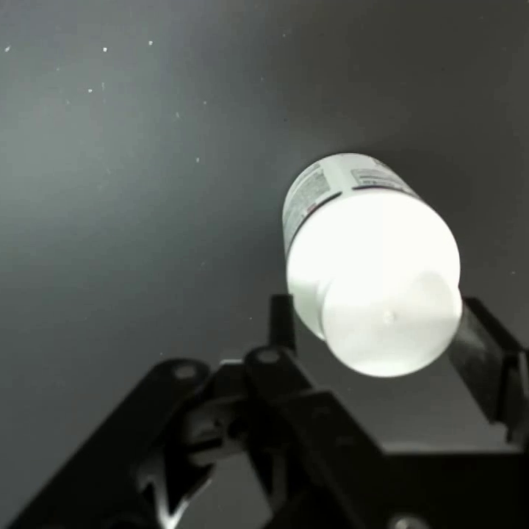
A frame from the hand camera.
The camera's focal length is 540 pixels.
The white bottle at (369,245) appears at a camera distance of 14.8cm.
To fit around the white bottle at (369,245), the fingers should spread 5.1cm.
